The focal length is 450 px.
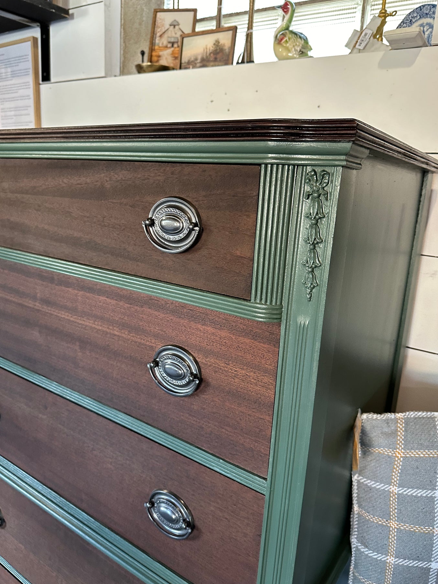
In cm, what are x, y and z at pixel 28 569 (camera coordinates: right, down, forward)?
(-44, 64, 105)

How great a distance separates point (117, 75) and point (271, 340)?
128 centimetres

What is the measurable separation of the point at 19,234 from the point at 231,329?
524 millimetres

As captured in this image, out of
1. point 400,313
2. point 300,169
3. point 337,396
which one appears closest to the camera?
point 300,169

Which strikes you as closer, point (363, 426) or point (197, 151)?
point (197, 151)

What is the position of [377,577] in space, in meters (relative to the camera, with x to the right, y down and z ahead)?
(0.28, 0.50, 0.79)

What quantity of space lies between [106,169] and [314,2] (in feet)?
3.21

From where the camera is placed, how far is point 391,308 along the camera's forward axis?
929 mm

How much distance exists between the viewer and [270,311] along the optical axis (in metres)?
0.60

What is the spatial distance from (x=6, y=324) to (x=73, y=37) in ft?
3.75

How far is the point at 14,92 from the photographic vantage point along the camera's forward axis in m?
1.81

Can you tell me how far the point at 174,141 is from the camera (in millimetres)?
627

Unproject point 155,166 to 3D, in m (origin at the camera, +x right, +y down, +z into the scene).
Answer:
(-0.09, -0.19, 0.67)

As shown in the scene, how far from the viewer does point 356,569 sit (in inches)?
32.1

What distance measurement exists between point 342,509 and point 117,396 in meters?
0.47

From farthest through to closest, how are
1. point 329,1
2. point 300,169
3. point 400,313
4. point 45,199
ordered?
point 329,1, point 400,313, point 45,199, point 300,169

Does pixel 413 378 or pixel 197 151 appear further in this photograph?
pixel 413 378

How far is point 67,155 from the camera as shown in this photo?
0.77 meters

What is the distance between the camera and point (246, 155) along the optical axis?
1.88 ft

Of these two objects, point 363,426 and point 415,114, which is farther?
point 415,114

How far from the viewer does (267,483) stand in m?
0.65

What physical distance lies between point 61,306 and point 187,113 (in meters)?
0.80

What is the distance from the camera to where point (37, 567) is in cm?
103
